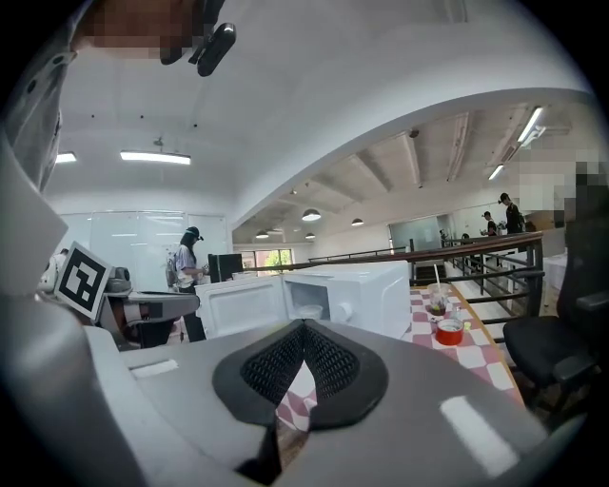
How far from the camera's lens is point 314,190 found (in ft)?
17.139

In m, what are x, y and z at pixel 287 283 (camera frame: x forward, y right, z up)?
(0.621, -0.077, -0.160)

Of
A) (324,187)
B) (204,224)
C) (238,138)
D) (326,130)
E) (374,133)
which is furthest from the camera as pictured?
(324,187)

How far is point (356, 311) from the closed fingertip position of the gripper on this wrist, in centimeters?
22.0

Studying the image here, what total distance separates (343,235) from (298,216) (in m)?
2.229

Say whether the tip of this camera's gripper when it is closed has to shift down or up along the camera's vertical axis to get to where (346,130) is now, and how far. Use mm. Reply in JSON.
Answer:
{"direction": "up", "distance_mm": 1249}

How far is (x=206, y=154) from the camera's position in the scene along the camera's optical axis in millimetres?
2543

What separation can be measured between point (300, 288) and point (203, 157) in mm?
3779

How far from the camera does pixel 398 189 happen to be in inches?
205.41

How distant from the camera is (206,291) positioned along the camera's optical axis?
468 millimetres

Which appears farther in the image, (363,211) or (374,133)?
(363,211)

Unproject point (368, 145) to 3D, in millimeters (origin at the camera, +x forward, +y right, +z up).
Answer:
(1220, 651, 1055)

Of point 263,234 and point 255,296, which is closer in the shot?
point 255,296

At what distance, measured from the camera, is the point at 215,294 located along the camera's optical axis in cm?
48.6

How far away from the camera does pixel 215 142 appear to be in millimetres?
2227

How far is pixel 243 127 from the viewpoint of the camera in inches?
89.31

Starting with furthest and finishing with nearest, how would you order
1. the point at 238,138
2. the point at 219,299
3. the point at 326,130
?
the point at 238,138 → the point at 326,130 → the point at 219,299

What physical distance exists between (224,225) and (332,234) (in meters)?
4.723

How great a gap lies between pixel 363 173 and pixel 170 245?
19.250 ft

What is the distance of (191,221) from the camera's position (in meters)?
2.800

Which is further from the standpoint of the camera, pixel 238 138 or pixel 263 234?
pixel 263 234

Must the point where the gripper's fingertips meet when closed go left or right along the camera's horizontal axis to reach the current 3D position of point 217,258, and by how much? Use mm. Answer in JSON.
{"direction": "left", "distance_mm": 1193}

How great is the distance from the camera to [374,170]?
13.994ft

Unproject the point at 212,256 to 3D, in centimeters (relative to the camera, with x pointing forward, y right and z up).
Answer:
(154.0, -110.2, -10.2)

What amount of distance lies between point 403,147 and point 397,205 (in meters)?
2.702

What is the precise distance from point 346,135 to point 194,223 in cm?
346.5

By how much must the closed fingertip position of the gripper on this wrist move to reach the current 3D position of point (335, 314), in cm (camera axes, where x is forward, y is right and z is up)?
(20.3, 7.6, -10.0)
